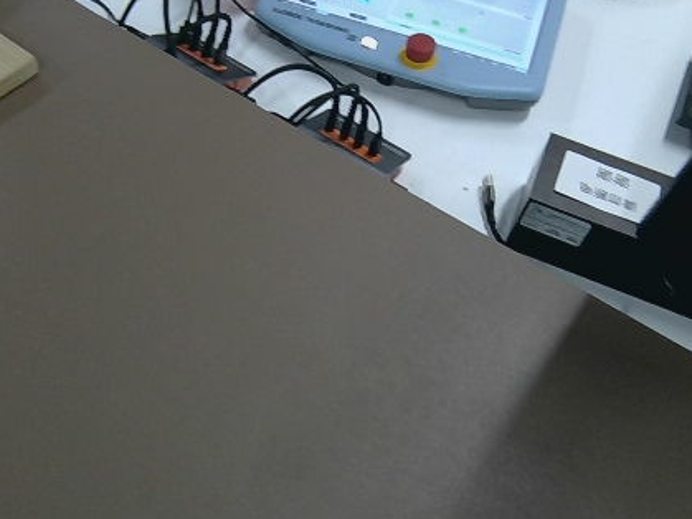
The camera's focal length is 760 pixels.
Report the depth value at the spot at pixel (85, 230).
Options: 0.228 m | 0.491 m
0.491 m
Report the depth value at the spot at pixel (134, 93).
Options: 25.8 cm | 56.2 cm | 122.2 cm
56.2 cm
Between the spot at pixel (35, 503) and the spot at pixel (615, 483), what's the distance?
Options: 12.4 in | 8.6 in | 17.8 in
12.4 in
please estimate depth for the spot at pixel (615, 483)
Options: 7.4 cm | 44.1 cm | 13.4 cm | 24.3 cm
44.1 cm
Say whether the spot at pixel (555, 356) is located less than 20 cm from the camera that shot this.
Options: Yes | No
No
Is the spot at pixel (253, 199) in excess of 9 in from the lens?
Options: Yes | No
Yes
